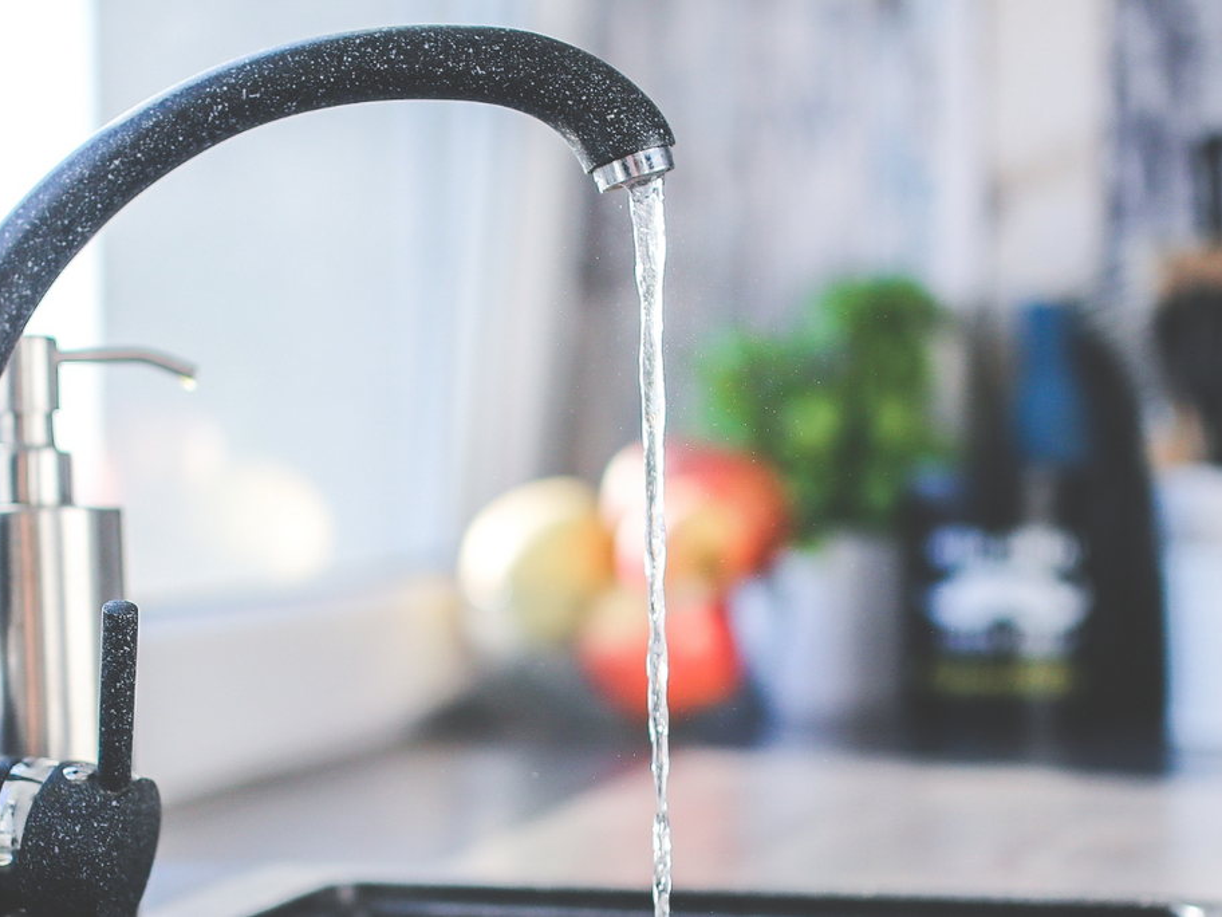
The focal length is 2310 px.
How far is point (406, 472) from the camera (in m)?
1.279
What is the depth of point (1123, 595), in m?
1.194
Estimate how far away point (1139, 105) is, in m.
1.247
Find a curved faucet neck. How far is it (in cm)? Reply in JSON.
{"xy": [129, 173], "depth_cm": 60.9}
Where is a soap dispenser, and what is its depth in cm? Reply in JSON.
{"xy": [39, 567], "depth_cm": 66.0}
